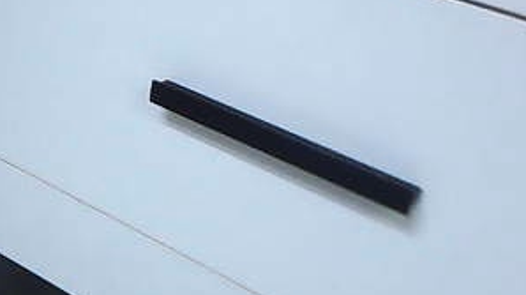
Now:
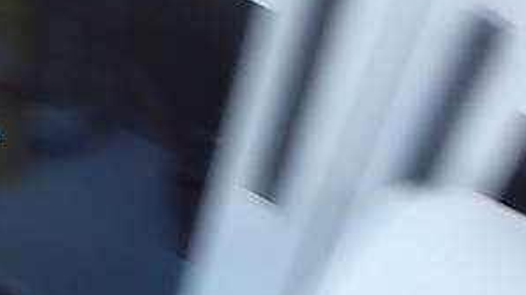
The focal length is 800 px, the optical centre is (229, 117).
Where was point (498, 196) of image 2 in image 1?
out of view
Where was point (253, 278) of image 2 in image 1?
out of view
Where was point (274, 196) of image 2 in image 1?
out of view
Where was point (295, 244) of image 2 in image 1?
out of view
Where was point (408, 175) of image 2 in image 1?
out of view
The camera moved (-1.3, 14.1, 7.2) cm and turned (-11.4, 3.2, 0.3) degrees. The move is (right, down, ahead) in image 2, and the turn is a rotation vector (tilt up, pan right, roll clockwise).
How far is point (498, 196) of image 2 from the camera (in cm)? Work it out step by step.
In image 1: out of view, so can't triangulate
Depth by eye ≈ 40.1 cm
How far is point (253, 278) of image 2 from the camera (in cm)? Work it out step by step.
In image 1: out of view, so can't triangulate
Depth by eye ≈ 50.5 cm
